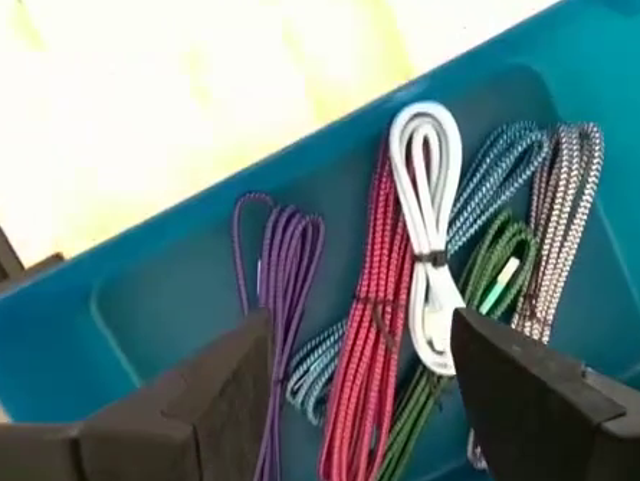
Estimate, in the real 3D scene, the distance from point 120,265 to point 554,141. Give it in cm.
20.1 centimetres
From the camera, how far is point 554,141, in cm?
20.5 centimetres
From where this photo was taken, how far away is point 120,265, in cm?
20.9 centimetres
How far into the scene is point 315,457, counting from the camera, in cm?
22.8 centimetres
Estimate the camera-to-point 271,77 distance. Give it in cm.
20.3 centimetres
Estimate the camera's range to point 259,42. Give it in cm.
20.1 centimetres
